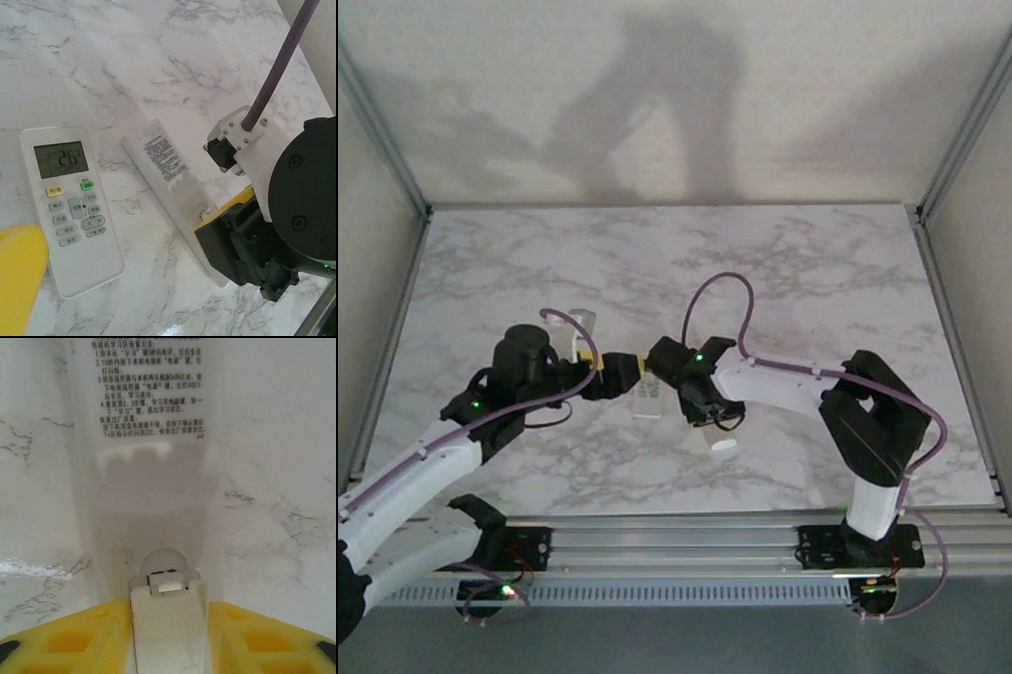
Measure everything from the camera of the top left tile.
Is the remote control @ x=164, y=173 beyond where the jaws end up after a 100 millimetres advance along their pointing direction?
Yes

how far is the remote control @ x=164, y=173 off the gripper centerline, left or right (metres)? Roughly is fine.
Left by 0.03 metres

